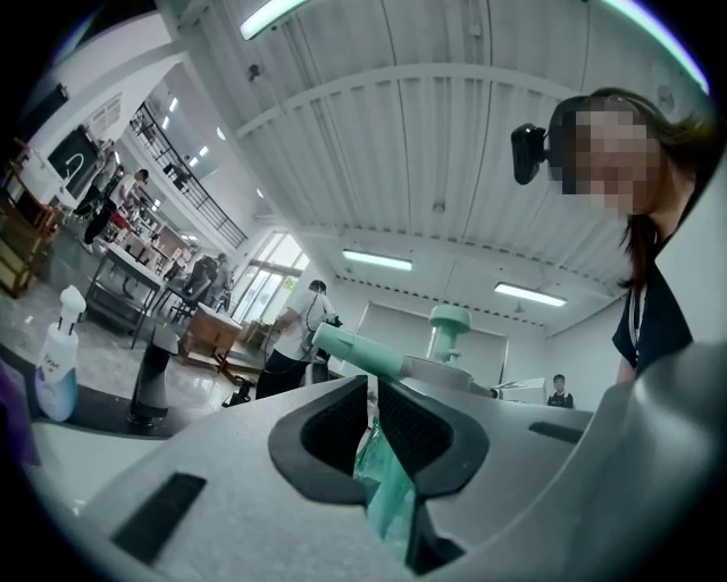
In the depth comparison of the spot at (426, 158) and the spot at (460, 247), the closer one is the spot at (426, 158).
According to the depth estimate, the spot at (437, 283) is 3.22 meters from the camera.
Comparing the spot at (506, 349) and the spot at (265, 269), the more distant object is the spot at (265, 269).
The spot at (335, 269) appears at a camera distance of 4.41 meters.
